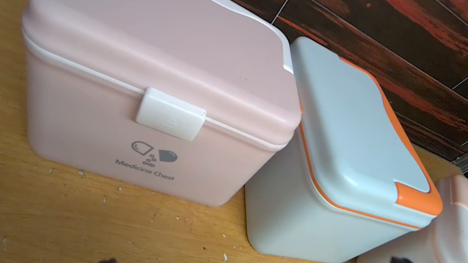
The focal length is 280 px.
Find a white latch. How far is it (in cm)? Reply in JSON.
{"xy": [167, 113], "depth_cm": 20.7}
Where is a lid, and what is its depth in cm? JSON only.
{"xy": [369, 174], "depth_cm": 24.1}
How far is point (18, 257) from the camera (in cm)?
21.4
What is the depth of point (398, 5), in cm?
49.6
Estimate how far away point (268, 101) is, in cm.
23.1
